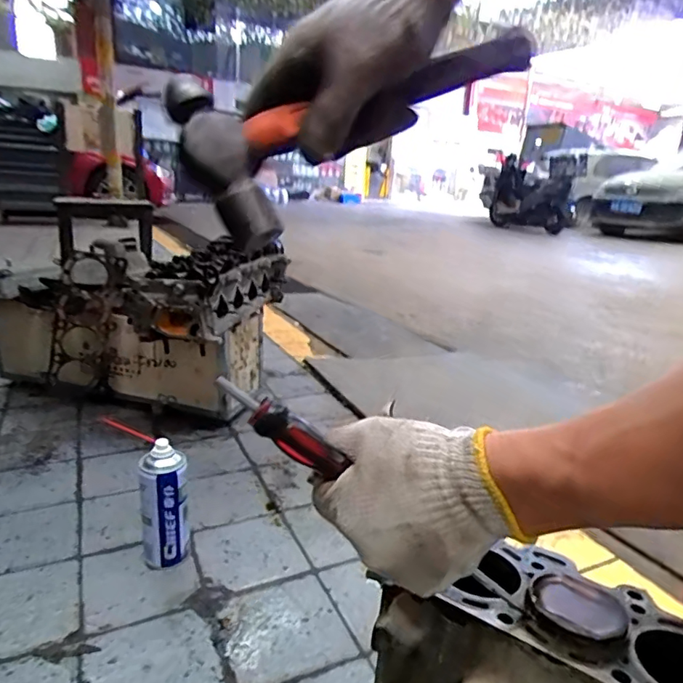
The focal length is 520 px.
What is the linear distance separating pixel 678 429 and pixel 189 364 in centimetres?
101.0

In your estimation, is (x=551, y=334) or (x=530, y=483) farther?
(x=551, y=334)

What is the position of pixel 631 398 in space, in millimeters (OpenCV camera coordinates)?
(138, 27, 248)

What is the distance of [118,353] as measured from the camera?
1206 millimetres

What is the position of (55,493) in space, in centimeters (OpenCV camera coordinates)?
(-50.2, 26.7, 91.4)

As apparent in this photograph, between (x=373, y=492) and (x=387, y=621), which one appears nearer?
(x=373, y=492)

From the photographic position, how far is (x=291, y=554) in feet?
2.621

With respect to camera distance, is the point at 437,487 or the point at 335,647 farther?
the point at 335,647

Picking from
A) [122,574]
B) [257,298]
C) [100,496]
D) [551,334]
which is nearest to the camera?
[122,574]

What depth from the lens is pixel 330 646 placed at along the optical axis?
0.640m

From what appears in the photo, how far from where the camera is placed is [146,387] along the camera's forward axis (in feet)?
3.998

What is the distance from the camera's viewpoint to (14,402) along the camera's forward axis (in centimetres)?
124.6

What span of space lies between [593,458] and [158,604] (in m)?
0.644

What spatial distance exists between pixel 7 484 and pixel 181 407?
0.360 meters

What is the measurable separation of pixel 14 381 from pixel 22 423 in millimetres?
327

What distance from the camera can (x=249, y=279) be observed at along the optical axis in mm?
1157

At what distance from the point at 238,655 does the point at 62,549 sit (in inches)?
13.41

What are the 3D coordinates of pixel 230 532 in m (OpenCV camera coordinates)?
(-0.179, 0.308, 0.842)

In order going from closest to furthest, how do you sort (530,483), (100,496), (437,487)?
(530,483) → (437,487) → (100,496)

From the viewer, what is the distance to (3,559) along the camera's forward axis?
74.7 cm

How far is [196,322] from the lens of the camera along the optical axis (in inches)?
39.47

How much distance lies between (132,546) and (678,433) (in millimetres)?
783

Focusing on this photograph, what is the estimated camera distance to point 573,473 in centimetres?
25.0
